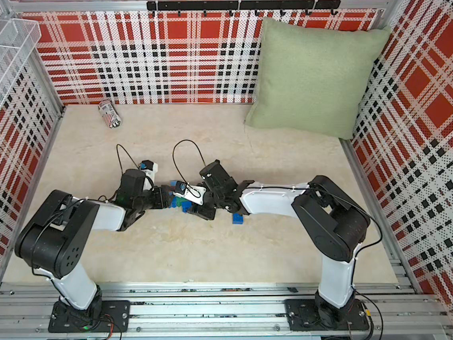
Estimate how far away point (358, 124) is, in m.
1.12
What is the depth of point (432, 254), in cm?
79.0
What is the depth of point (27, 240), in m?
0.48
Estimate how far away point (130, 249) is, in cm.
87.2
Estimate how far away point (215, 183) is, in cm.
77.4
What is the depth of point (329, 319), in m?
0.65
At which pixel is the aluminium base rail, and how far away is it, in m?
(168, 325), 0.742 m
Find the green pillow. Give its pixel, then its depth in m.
(304, 71), 0.986 m
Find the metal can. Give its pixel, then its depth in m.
(112, 118), 1.157 m
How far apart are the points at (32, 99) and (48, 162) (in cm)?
24.4
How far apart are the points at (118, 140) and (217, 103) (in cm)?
45.8
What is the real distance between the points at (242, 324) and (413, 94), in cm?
80.7
